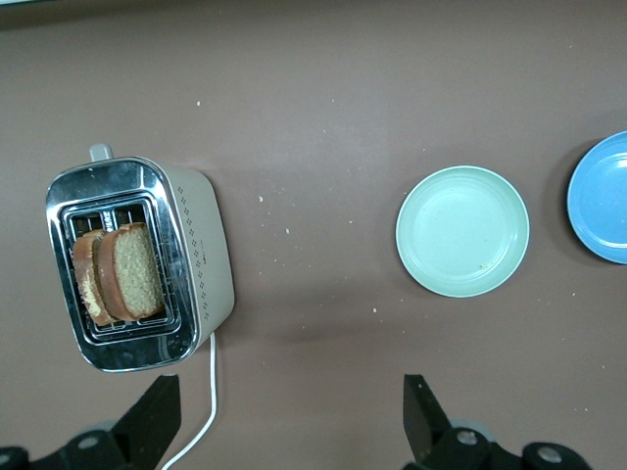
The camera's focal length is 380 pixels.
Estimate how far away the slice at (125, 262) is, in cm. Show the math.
True size ≈ 10.0 cm
Edge pixels: (117, 230), (139, 319)
Size in the image = √((139 − 117)² + (319 − 230)²) = 92 px
Distance from the camera = focal length × true size / size in the image = 380 × 10.0 / 92 = 41.3 cm
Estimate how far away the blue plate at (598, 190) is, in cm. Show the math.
True size ≈ 16.2 cm
Edge pixels: (597, 145), (597, 254)
Size in the image = 254 − 145 = 109 px
Distance from the camera = focal length × true size / size in the image = 380 × 16.2 / 109 = 56.5 cm
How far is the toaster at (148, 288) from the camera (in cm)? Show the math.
True size ≈ 24.4 cm
Edge pixels: (119, 158), (166, 364)
Size in the image = √((166 − 119)² + (364 − 158)²) = 211 px
Distance from the camera = focal length × true size / size in the image = 380 × 24.4 / 211 = 43.9 cm
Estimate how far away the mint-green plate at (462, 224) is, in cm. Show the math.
True size ≈ 19.9 cm
Edge pixels: (396, 231), (528, 231)
Size in the image = 528 − 396 = 132 px
Distance from the camera = focal length × true size / size in the image = 380 × 19.9 / 132 = 57.3 cm
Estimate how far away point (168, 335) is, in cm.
44.3
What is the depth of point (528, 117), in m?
0.570
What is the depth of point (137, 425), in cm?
11.6
